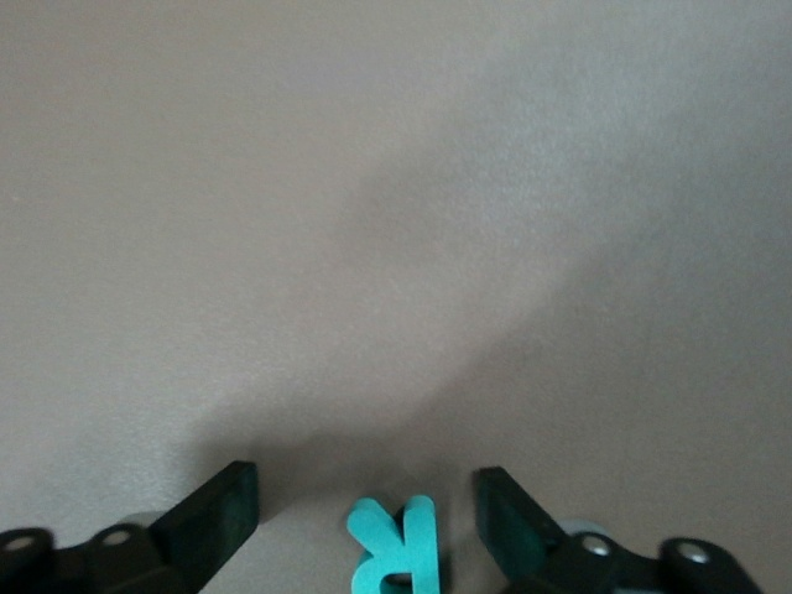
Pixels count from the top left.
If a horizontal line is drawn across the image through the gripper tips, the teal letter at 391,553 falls below it.
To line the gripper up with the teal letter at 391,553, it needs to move 0.3 inches to the right.
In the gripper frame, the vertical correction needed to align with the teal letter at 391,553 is 0.3 inches down.
